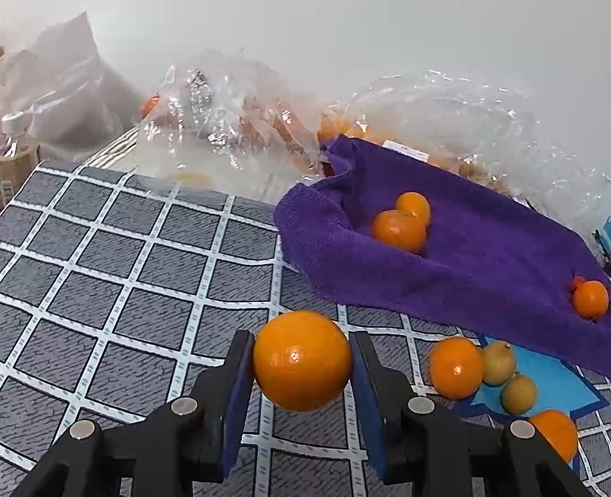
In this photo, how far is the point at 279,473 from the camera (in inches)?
4.65

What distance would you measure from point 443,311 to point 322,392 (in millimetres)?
136

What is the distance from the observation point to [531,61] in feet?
1.282

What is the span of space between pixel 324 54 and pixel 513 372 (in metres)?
0.444

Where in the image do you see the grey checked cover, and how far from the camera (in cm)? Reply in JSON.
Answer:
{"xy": [83, 284], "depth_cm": 16.5}

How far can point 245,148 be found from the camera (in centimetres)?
30.5

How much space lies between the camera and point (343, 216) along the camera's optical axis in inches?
8.58

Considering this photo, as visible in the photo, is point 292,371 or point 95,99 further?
point 95,99

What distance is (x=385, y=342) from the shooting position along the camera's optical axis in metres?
0.191

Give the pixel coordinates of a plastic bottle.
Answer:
(11, 150)

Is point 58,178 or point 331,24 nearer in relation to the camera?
point 58,178

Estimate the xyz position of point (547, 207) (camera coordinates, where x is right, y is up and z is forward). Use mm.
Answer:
(344, 59, 400)

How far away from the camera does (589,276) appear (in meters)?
0.299

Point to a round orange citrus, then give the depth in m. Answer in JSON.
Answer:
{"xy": [302, 360], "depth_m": 0.099}

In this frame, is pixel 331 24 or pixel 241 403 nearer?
pixel 241 403

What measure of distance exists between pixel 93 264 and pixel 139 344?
0.215 ft

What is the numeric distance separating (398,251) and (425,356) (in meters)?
0.066

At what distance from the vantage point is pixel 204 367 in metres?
0.153

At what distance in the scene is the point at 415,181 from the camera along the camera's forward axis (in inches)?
14.26

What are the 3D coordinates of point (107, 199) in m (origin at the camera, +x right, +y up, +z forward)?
(-0.142, 0.035, 0.217)
